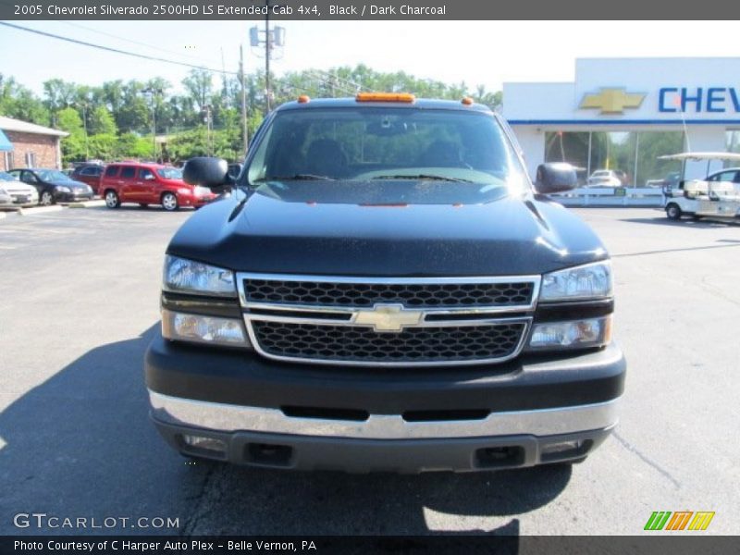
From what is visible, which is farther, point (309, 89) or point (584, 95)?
point (309, 89)

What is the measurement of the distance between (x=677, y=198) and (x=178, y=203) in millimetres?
17892

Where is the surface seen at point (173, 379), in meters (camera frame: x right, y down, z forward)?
(-0.78, 0.40, 2.47)

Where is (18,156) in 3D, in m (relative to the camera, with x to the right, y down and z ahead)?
(-24.15, -8.28, 43.06)

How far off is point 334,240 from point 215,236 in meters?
0.54

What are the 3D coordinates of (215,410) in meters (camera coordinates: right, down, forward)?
(-0.60, 0.51, 2.43)

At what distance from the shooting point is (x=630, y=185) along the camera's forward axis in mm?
30984

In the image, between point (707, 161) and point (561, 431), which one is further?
point (707, 161)

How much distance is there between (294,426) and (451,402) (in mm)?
604

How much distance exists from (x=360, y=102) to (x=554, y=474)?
267 centimetres

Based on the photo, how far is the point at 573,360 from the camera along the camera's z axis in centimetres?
253

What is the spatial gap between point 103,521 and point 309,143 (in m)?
2.42

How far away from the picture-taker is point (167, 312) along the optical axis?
8.58 ft

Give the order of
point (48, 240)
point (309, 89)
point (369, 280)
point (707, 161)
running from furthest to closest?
point (309, 89) → point (707, 161) → point (48, 240) → point (369, 280)

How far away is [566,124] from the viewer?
30.0 metres

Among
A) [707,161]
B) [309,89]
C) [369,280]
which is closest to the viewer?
[369,280]

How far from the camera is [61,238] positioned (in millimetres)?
14906

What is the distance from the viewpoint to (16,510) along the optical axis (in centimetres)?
297

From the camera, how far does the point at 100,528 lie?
9.32ft

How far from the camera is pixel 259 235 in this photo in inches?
102

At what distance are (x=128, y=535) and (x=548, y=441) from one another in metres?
1.88

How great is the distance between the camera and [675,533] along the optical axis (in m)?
2.87

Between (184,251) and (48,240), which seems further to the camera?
(48,240)
